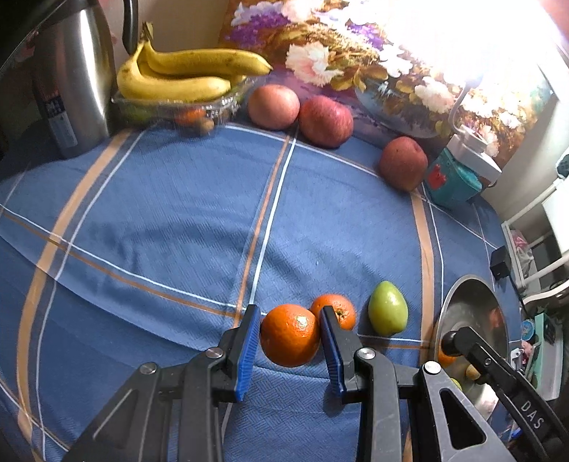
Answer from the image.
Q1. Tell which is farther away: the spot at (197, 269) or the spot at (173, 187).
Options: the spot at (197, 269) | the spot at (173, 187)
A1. the spot at (173, 187)

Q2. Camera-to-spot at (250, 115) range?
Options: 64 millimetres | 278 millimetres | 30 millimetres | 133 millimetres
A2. 278 millimetres

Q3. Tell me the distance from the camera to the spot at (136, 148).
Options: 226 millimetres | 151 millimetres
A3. 226 millimetres

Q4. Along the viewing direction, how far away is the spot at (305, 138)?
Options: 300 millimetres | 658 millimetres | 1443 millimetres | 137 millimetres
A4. 300 millimetres

